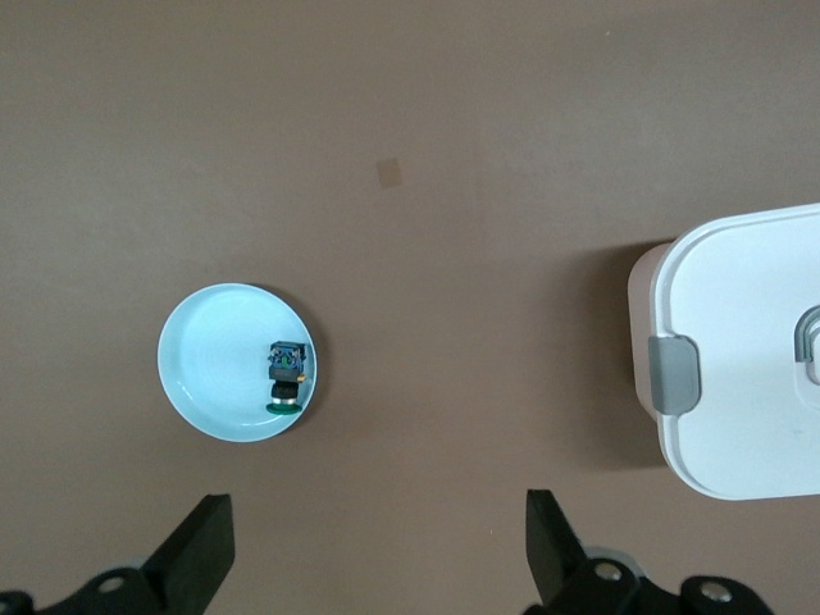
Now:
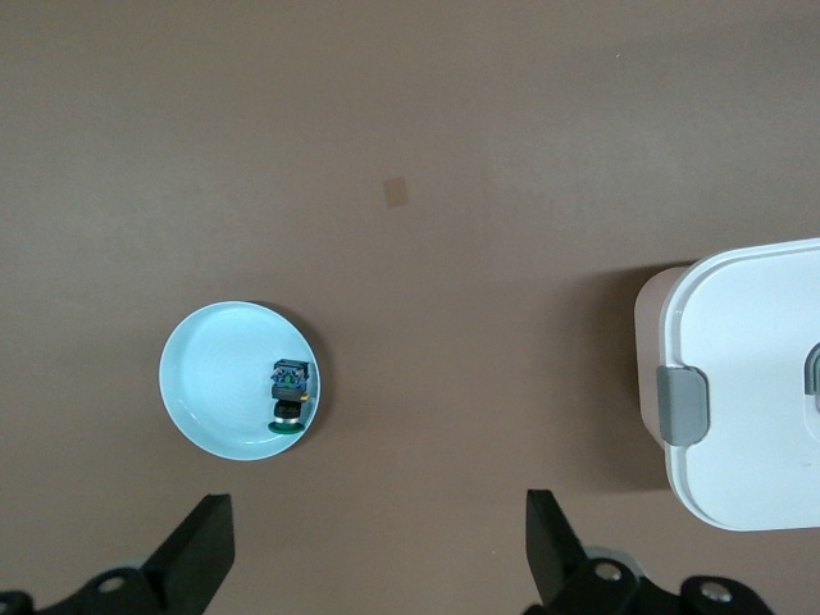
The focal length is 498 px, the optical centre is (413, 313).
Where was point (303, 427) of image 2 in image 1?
[300, 408]
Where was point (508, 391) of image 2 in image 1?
[503, 370]
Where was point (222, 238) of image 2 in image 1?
[218, 222]
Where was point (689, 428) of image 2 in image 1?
[681, 396]
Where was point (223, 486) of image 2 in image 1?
[222, 468]
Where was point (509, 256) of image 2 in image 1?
[502, 235]
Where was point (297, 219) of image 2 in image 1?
[292, 201]
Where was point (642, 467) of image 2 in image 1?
[638, 444]
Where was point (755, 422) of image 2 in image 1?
[746, 390]
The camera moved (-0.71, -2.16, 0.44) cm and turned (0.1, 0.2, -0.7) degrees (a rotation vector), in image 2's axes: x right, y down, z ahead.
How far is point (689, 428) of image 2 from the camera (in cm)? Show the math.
Match in image 1: (681, 396)
Lens distortion: small
Without the rotation = (681, 396) rotated by (-0.1, -0.2, 0.7) degrees = (678, 400)
Disparity in y = 400 - 428 = -28 px
Pixels from centre = 400 - 313 = 87 px
Depth = (focal length * move down - pixels from centre * move ahead) / disparity = (498 * (-2.16) - 87 * 0.44) / (-28) = (-1075.68 - 38.28) / (-28) = -1113.96 / (-28) = 39.8 cm
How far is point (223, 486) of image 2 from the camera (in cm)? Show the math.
Match in image 1: (222, 468)
Lens distortion: small
Without the rotation = (222, 468) rotated by (-0.1, -0.2, 0.7) degrees = (218, 467)
Disparity in y = 467 - 486 = -19 px
Pixels from centre = 467 - 313 = 154 px
Depth = (focal length * move down - pixels from centre * move ahead) / disparity = (498 * (-2.16) - 154 * 0.44) / (-19) = (-1075.68 - 67.76) / (-19) = -1143.44 / (-19) = 60.2 cm
